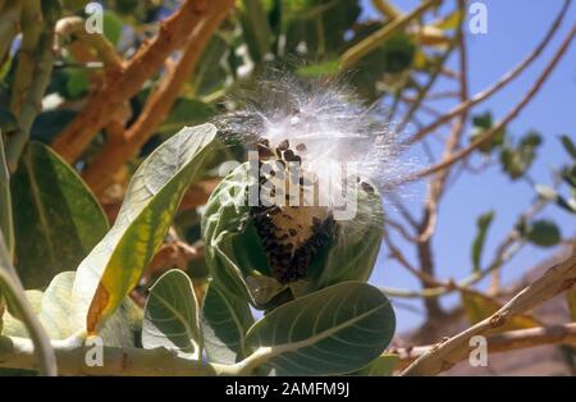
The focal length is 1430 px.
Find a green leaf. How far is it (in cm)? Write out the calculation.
Pixel: (141, 224)
Opposite edges: (87, 329), (202, 124)
Span in the image = sqrt((202 - 87)^2 + (329 - 124)^2) = 235 px
Real span ≈ 12.0 cm
Depth = focal length * real span / span in the image = 1430 * 12.0 / 235 = 73.0 cm
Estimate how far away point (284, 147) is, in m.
0.79
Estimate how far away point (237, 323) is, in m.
0.78
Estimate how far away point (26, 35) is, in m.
0.95
